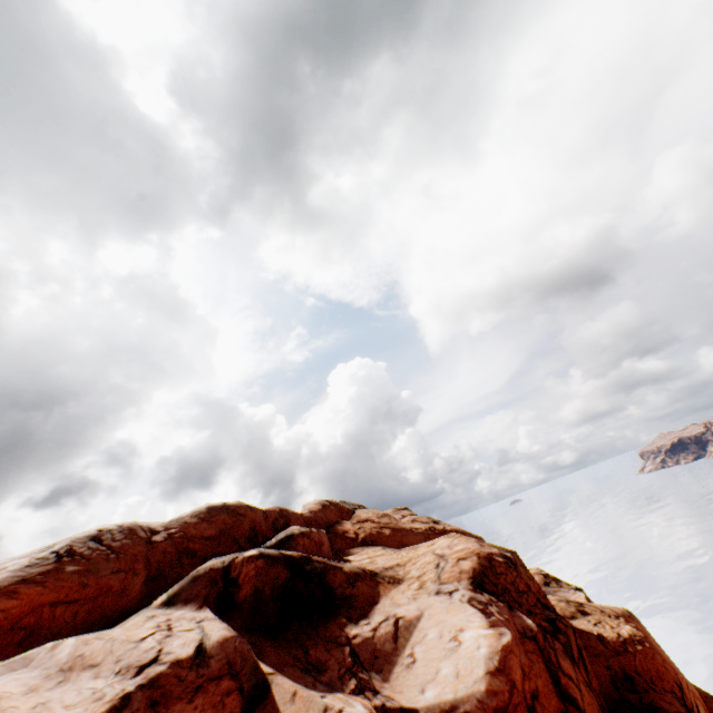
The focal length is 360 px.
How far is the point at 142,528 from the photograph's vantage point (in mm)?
23047

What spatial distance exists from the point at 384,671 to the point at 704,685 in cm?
5029

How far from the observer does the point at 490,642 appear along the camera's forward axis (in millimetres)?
13938

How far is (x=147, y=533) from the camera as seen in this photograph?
22.8 m

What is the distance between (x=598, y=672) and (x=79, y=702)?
24.9 m

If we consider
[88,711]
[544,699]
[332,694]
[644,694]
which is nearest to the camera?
[88,711]

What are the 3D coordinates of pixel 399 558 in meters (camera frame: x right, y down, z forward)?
(2.96, 13.98, 24.64)

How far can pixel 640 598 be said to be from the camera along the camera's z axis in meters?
64.3

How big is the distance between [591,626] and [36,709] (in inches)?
1152

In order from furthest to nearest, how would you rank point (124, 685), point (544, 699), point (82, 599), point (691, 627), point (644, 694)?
point (691, 627) → point (644, 694) → point (82, 599) → point (544, 699) → point (124, 685)

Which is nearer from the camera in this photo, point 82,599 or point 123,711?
point 123,711

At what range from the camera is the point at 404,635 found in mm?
16328

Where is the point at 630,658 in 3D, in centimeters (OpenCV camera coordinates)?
(1609, 1779, 2097)

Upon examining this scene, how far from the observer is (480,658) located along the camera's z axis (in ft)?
43.7

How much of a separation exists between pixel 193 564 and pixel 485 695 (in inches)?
694

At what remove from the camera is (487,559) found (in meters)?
20.8

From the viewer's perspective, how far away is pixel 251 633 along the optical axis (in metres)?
16.3

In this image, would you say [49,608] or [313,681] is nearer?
[313,681]

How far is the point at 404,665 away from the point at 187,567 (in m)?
14.2

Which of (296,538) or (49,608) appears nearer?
(49,608)

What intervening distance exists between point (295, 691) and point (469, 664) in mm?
6418

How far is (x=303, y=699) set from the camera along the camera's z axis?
40.0 ft

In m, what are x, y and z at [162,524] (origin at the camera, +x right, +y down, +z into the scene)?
(-13.09, 11.29, 24.00)
